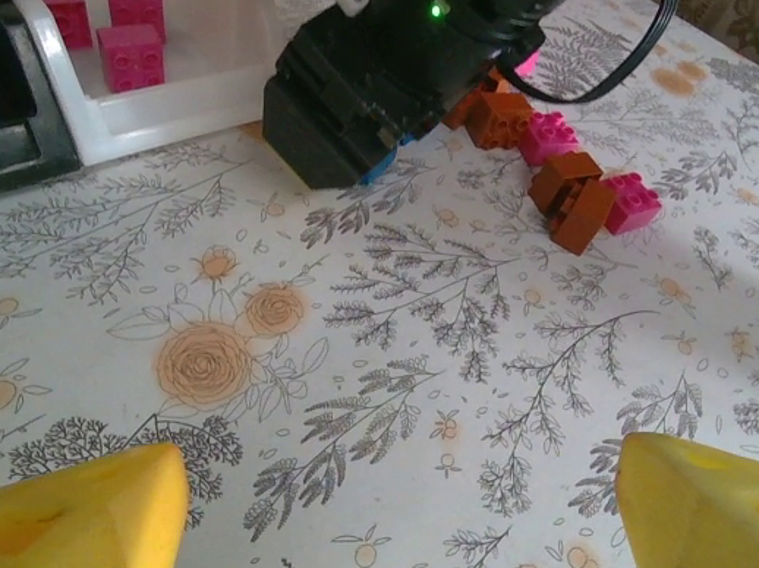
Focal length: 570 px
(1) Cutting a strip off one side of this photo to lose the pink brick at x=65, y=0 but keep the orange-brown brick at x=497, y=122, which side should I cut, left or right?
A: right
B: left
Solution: B
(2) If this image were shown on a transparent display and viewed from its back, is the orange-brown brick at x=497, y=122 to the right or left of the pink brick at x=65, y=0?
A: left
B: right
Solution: A
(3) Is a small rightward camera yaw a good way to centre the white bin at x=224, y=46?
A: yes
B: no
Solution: B
